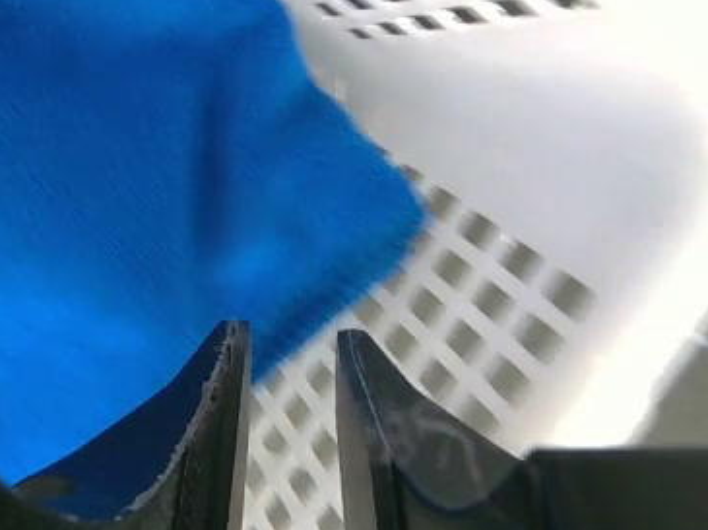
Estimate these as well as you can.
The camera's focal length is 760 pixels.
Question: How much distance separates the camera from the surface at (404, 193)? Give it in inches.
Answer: 6.8 inches.

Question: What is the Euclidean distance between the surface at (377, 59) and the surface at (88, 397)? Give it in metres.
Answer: 0.109 metres.

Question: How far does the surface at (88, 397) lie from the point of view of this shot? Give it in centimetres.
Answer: 18.5 centimetres.

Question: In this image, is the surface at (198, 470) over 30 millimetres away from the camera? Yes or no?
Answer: Yes.

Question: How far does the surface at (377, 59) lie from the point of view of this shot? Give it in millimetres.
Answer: 185 millimetres.

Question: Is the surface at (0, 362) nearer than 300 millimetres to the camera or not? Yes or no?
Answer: Yes.

